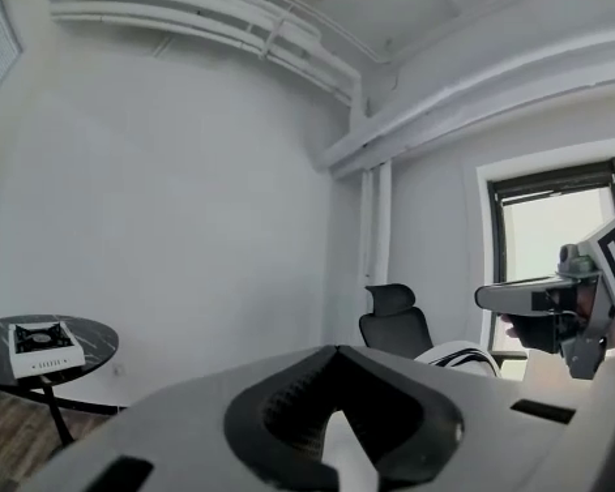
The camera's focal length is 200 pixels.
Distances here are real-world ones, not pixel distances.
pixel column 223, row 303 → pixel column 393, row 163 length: 1.77 m
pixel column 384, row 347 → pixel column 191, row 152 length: 1.72 m
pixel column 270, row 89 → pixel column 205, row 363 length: 2.36 m
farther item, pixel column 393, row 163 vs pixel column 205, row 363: pixel column 393, row 163
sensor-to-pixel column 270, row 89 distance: 1.60 m
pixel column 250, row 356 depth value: 1.37 m
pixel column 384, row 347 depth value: 0.80 m
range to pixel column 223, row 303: 1.33 m
